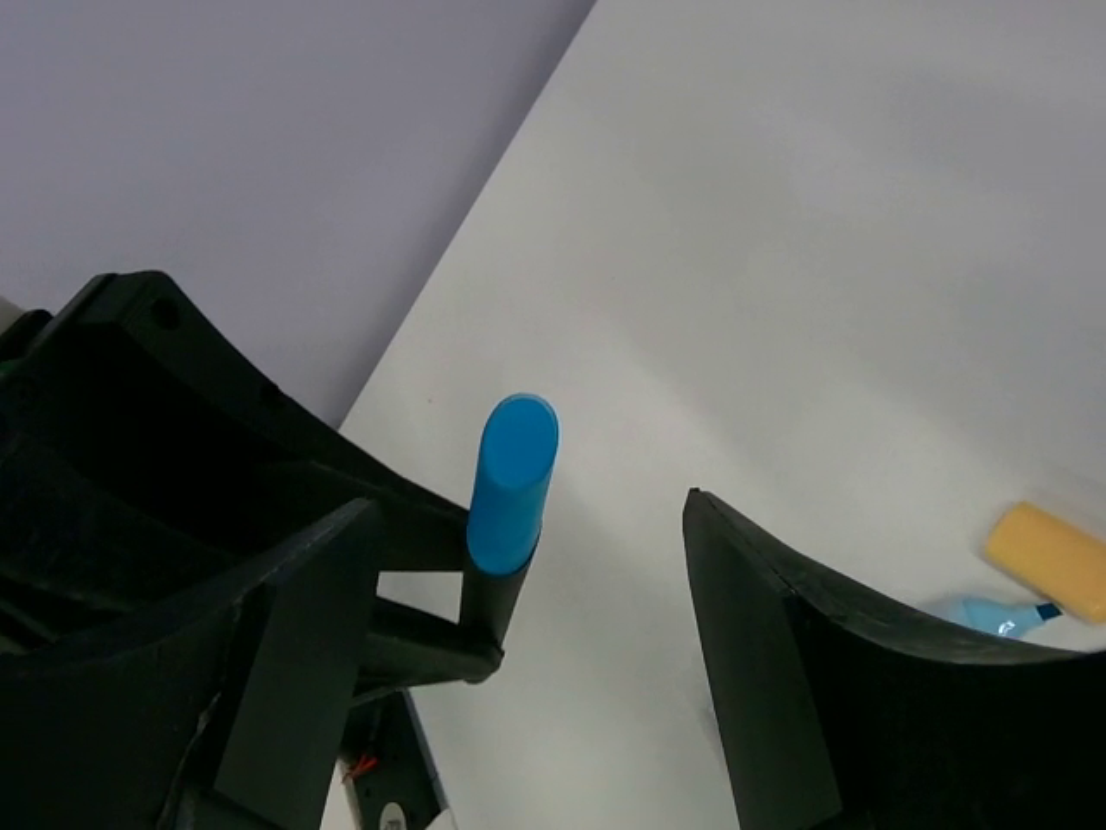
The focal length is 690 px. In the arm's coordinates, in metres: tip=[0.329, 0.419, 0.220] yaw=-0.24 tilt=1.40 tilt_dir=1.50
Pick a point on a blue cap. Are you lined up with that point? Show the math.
Blue cap: pixel (521, 440)
Going straight down, the gripper lands at: (532, 508)
Gap right in the picture ~ 0.010 m
Gap up in the picture ~ 0.009 m
Picture right, in the arm's axes = (cos(yaw), sin(yaw)) = (cos(-0.24), sin(-0.24)) = (0.971, -0.238)
Picture up, in the arm's axes = (-sin(yaw), cos(yaw)) = (0.238, 0.971)
Move = gap right * picture right + gap up * picture up = 0.010 * (0.971, -0.238) + 0.009 * (0.238, 0.971) = (0.012, 0.006) m
Target = tip + move = (0.329, 0.419) + (0.012, 0.006) = (0.341, 0.425) m
Distance to move = sqrt(0.012**2 + 0.006**2) = 0.013 m
Lined up (within 0.02 m)? 0.013 < 0.02, so yes
